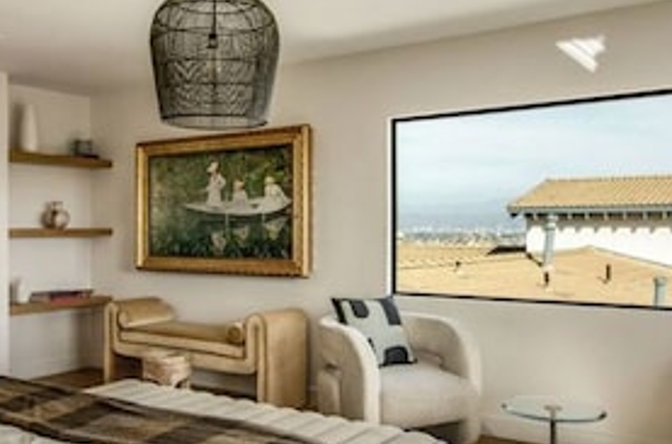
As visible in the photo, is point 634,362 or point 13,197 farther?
point 13,197

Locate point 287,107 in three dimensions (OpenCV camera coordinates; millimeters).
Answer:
(-380, -843, 5286)

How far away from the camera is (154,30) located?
9.40ft

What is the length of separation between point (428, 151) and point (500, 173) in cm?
49

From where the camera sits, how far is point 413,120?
492 cm

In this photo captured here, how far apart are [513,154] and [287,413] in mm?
2623

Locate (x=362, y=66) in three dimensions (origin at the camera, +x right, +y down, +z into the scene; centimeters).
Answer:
(16, -107, 502)

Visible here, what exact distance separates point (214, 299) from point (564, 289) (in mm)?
2596

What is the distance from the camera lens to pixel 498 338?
15.1ft

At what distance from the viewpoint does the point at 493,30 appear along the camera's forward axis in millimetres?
4558

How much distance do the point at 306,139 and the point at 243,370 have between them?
1.69 m

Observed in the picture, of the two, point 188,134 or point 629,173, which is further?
point 188,134

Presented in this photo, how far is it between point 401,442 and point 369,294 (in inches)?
97.0

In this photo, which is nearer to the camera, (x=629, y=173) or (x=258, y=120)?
(x=258, y=120)

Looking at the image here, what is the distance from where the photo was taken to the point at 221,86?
282cm

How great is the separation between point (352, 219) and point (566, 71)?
63.9 inches

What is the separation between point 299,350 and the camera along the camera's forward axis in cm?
499

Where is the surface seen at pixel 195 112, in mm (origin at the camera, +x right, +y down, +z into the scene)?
(-577, -441, 2838)

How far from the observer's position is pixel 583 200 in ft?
15.0

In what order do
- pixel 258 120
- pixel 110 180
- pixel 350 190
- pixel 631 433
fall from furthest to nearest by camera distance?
1. pixel 110 180
2. pixel 350 190
3. pixel 631 433
4. pixel 258 120

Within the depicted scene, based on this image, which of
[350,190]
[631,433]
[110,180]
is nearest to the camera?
[631,433]

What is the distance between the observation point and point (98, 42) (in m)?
4.49

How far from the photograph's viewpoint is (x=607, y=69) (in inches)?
168
